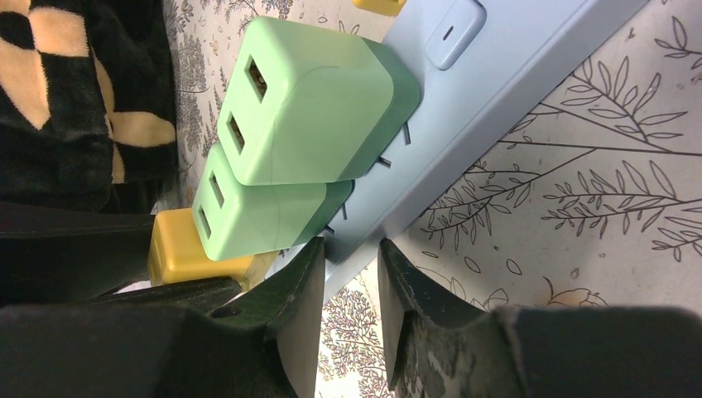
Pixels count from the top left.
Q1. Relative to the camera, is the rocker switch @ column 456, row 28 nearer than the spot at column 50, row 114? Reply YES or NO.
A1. YES

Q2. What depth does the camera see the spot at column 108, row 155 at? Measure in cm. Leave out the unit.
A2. 31.1

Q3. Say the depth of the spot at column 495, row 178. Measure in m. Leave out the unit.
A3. 0.120

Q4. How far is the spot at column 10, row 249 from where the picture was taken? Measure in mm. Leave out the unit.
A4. 118

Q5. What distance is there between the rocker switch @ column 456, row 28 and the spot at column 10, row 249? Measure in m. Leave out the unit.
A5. 0.155

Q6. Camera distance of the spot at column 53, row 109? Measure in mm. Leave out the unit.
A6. 290

